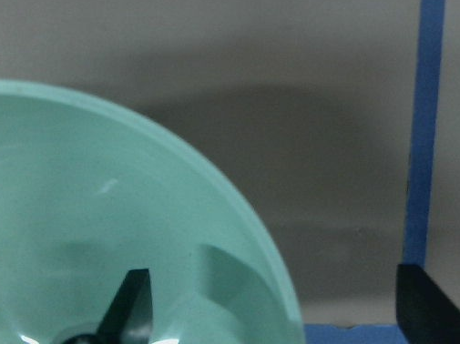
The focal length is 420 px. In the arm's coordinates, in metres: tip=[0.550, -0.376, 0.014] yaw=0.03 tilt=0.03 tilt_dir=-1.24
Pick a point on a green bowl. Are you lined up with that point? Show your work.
Green bowl: at (70, 193)
Spot straight below the gripper: (269, 271)
Gap right in the image: about -0.075 m
Gap up in the image: about 0.033 m
Image right, in the arm's axes = (cos(yaw), sin(yaw)) = (cos(0.03), sin(0.03)) = (1.000, 0.030)
Image up, in the arm's axes = (-sin(yaw), cos(yaw)) = (-0.030, 1.000)
Move = gap right * image right + gap up * image up = -0.075 * (1.000, 0.030) + 0.033 * (-0.030, 1.000) = (-0.076, 0.031) m
Target = tip + move = (0.550, -0.376) + (-0.076, 0.031) = (0.474, -0.345) m
Distance to move = sqrt((-0.076)^2 + 0.031^2) = 0.082 m
Lined up (within 0.02 m)? 0.082 >= 0.02, so no
